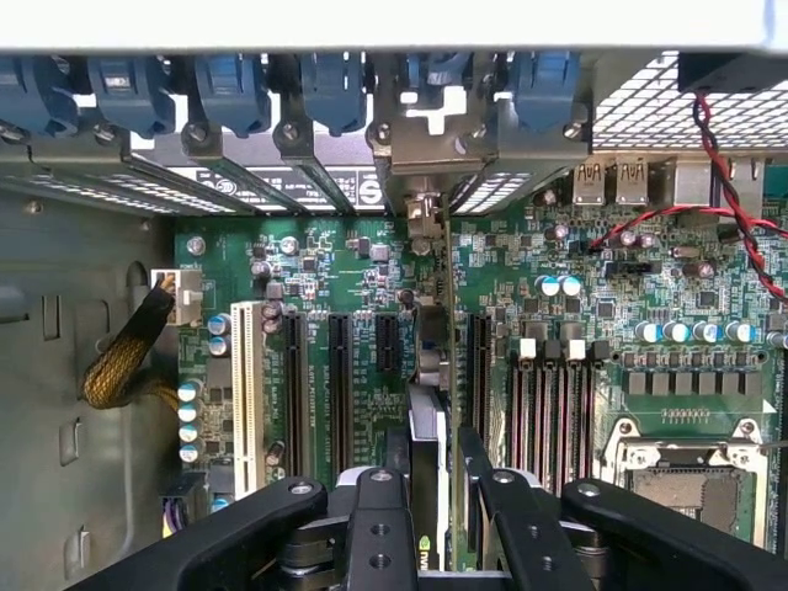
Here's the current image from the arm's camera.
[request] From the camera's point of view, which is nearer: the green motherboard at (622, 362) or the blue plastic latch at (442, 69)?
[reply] the blue plastic latch
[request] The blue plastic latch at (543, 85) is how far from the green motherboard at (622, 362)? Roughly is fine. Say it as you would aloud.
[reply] sixteen centimetres
